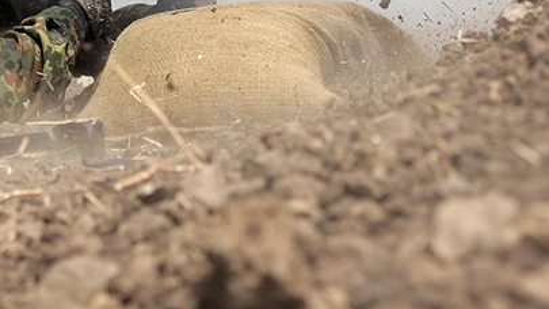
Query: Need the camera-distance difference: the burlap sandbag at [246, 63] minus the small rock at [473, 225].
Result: 0.85m
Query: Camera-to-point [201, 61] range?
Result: 1.78m
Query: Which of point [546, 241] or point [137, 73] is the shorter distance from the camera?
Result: point [546, 241]
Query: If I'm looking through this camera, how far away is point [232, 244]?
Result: 0.89m
